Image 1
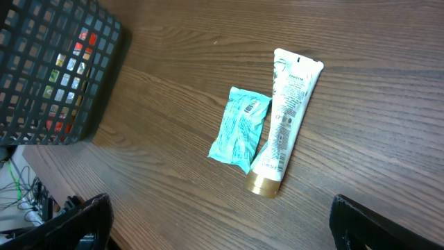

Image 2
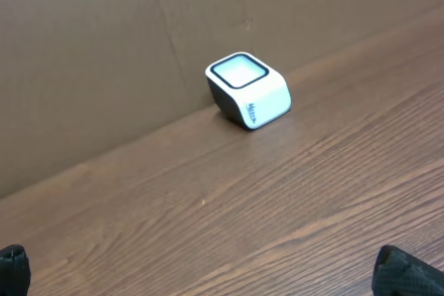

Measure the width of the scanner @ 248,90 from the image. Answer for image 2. I'd estimate 10.9 cm.
